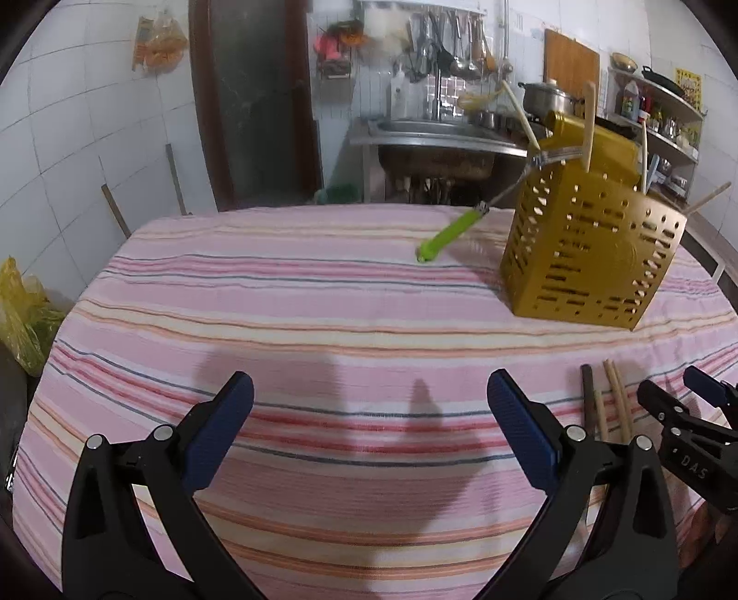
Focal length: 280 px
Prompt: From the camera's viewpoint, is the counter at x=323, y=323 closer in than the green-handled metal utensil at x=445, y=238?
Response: Yes

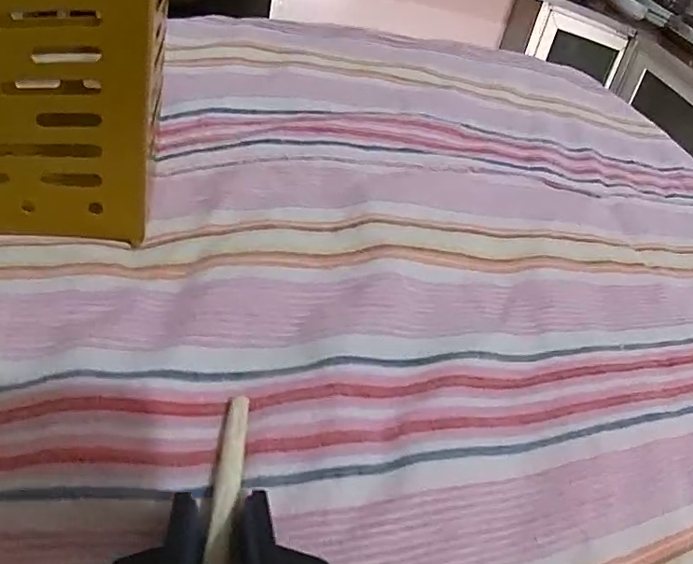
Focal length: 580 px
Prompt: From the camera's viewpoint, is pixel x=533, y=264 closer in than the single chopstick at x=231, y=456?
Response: No

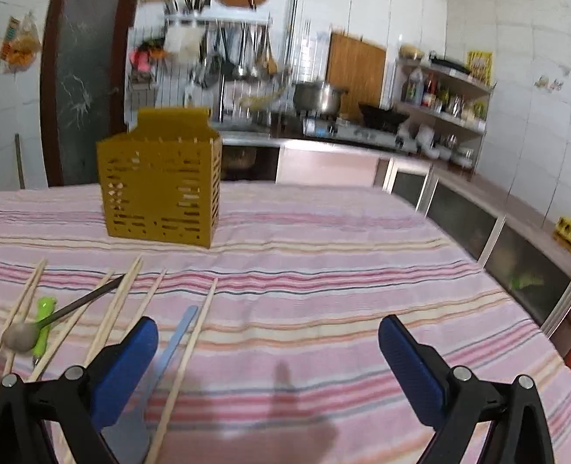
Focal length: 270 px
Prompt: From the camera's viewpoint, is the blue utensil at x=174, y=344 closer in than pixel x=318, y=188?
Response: Yes

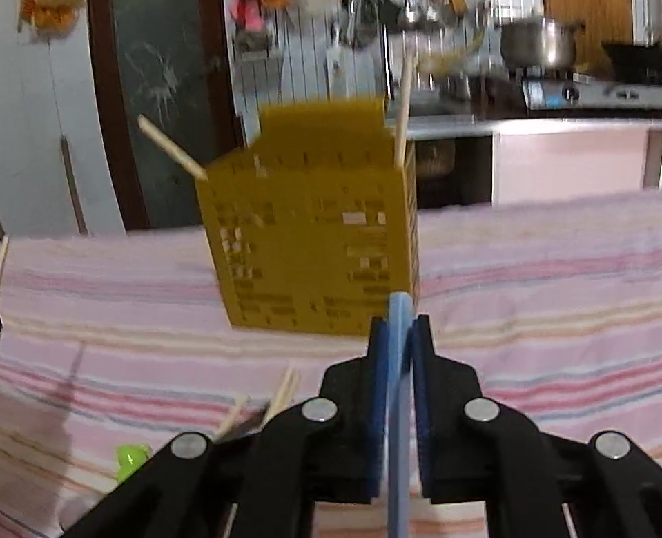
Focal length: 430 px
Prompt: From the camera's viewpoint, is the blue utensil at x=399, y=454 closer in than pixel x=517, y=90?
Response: Yes

